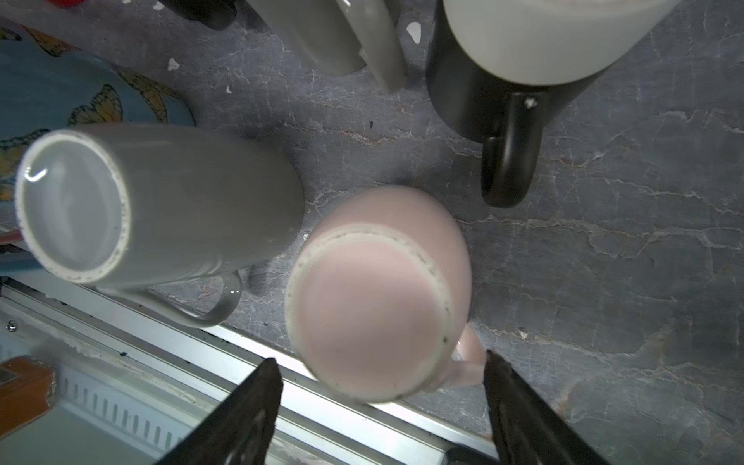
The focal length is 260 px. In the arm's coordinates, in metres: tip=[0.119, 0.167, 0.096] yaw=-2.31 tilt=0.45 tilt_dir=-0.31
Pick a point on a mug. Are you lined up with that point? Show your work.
Mug: at (409, 241)
Spot straight below the gripper: (379, 375)
Offset right in the picture: about 0.011 m
Offset up in the picture: about 0.047 m
Picture right, in the arm's axes = (cos(yaw), sin(yaw)) = (cos(-2.31), sin(-2.31)) = (-0.674, -0.739)
Picture up, in the arm's axes = (-sin(yaw), cos(yaw)) = (0.739, -0.674)
Move = offset right * picture right + offset up * picture up = 0.011 * (-0.674, -0.739) + 0.047 * (0.739, -0.674) = (0.027, -0.040) m
New position = tip + move = (0.119, 0.167) + (0.027, -0.040) = (0.146, 0.127) m
Distance to move = sqrt(0.027^2 + (-0.040)^2) = 0.048 m
Lined up (within 0.02 m)? 0.048 >= 0.02, so no
